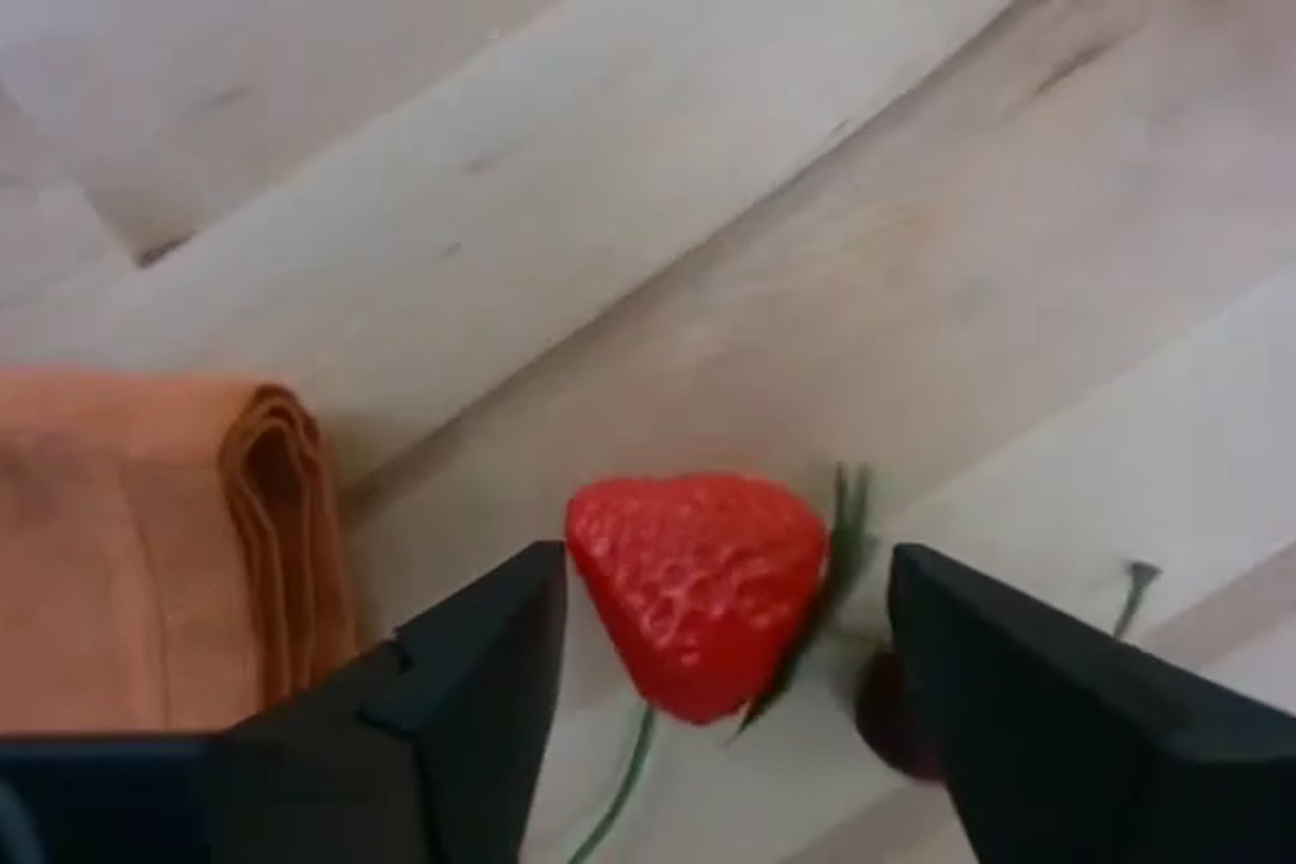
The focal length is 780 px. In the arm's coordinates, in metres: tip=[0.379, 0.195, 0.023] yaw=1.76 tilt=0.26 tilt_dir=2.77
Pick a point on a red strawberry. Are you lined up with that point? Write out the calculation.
Red strawberry: at (697, 591)
Spot straight below the gripper: (731, 575)
Error right in the picture ≈ -0.007 m
Error up in the picture ≈ 0.001 m
Picture right, in the arm's axes = (cos(yaw), sin(yaw)) = (cos(1.76), sin(1.76)) = (-0.188, 0.982)
Picture up, in the arm's axes = (-sin(yaw), cos(yaw)) = (-0.982, -0.188)
Move = error right × picture right + error up × picture up = -0.007 × (-0.188, 0.982) + 0.001 × (-0.982, -0.188) = (0.000, -0.007) m
Goal = tip + move = (0.379, 0.195) + (0.000, -0.007) = (0.379, 0.188) m
Length of the move = √(0.000² + (-0.007)²) = 0.007 m
Lined up (within 0.02 m)? 0.007 < 0.02, so yes
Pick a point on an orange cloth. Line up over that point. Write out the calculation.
Orange cloth: at (102, 558)
Spot straight below the gripper: (731, 575)
Error right in the picture ≈ -0.080 m
Error up in the picture ≈ 0.007 m
Picture right, in the arm's axes = (cos(yaw), sin(yaw)) = (cos(1.76), sin(1.76)) = (-0.188, 0.982)
Picture up, in the arm's axes = (-sin(yaw), cos(yaw)) = (-0.982, -0.188)
Move = error right × picture right + error up × picture up = -0.080 × (-0.188, 0.982) + 0.007 × (-0.982, -0.188) = (0.008, -0.080) m
Goal = tip + move = (0.379, 0.195) + (0.008, -0.080) = (0.387, 0.115) m
Length of the move = √(0.008² + (-0.080)²) = 0.080 m
Lined up already (within 0.02 m)? 0.080 ≥ 0.02, so no
